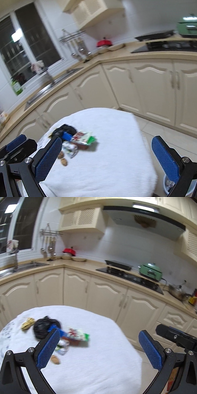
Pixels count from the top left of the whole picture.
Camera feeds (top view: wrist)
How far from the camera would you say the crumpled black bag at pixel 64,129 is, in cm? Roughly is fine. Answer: About 42 centimetres
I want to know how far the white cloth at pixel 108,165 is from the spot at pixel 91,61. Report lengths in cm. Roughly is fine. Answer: About 129 centimetres
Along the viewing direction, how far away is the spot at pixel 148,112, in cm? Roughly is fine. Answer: About 110 centimetres
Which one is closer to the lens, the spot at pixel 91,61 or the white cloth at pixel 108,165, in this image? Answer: The white cloth at pixel 108,165
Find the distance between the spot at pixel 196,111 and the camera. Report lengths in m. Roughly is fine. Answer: About 0.57 metres
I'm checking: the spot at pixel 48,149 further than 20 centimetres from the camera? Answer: No
